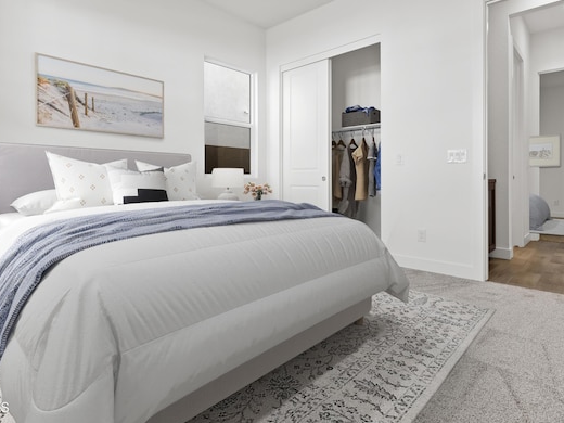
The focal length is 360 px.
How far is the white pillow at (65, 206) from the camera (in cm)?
247.1
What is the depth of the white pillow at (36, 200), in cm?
255.9
